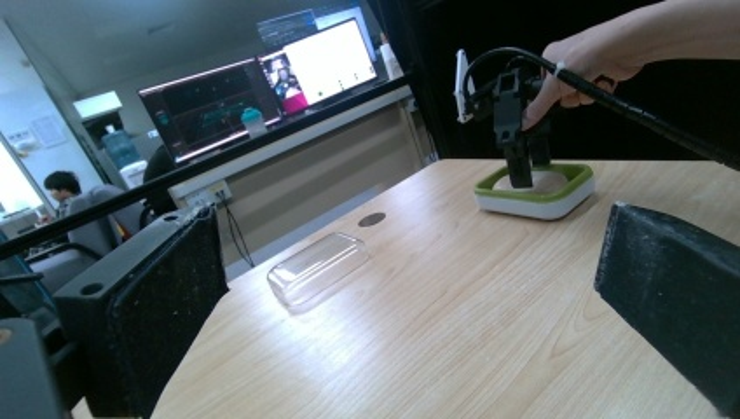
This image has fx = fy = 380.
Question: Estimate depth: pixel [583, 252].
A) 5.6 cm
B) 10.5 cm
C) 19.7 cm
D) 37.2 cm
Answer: D

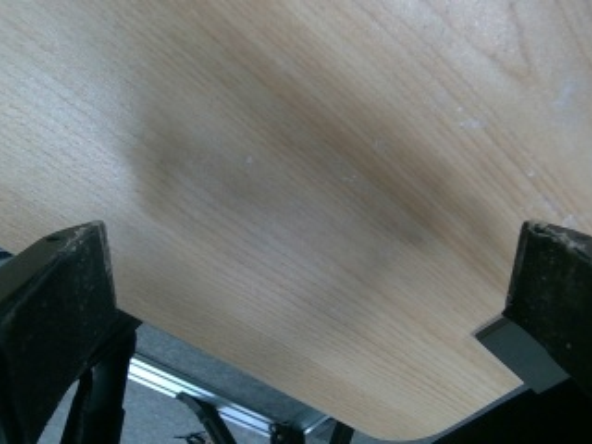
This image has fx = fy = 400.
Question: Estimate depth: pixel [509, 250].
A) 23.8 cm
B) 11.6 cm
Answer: B

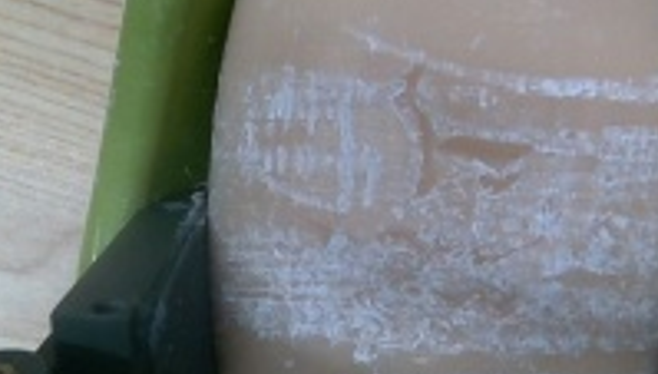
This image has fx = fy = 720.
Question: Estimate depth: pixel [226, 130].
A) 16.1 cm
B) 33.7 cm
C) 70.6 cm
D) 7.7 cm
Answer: D

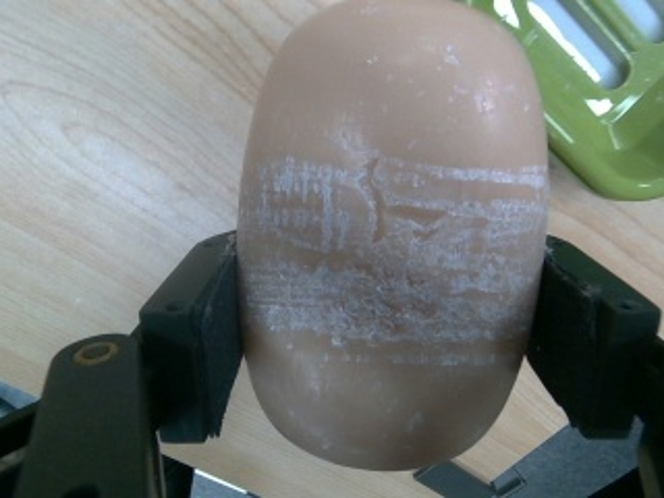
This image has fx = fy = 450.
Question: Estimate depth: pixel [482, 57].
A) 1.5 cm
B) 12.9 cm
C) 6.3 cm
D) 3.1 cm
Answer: C

